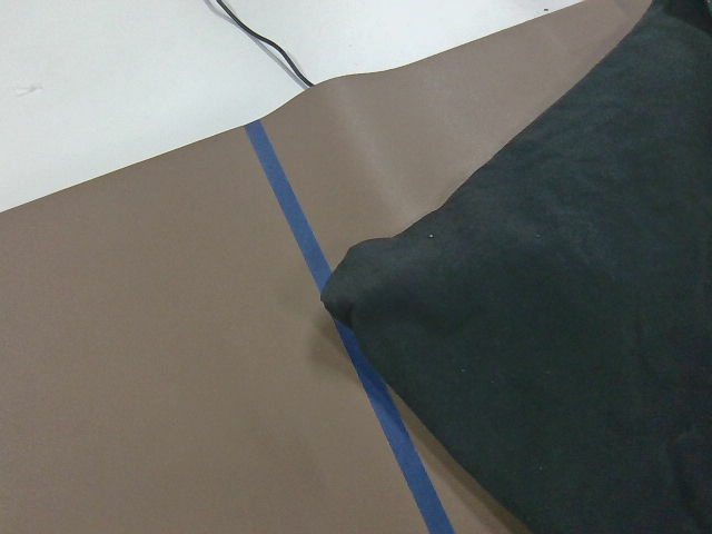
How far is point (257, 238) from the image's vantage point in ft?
0.920

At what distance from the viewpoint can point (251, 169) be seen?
0.972 feet

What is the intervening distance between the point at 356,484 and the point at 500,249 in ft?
0.431

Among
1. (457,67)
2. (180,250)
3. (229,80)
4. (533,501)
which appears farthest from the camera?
(229,80)

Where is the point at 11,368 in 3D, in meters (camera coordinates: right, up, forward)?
(-0.171, -0.049, 0.255)

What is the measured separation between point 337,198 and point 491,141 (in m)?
0.098

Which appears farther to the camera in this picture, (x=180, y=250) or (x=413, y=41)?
(x=413, y=41)

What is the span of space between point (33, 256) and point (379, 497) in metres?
0.218

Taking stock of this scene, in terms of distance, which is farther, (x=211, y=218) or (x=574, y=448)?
(x=211, y=218)

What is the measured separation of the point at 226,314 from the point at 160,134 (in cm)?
23.0

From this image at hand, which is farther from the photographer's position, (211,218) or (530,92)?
(530,92)

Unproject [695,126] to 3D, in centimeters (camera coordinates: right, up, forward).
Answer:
(19.5, 8.3, 29.5)

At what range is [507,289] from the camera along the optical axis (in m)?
0.255

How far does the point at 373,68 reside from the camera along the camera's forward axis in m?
0.456

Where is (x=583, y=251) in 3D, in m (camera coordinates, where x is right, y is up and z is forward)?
(0.117, 0.009, 0.267)

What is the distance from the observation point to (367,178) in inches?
11.57

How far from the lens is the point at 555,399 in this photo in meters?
0.242

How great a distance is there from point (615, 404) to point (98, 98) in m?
0.446

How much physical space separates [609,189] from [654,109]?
2.47 inches

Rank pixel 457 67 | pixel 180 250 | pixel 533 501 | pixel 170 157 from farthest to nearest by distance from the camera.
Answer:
pixel 457 67
pixel 170 157
pixel 180 250
pixel 533 501

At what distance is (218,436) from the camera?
0.243 metres

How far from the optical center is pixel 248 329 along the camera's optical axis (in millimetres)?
262

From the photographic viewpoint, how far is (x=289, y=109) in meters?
0.309
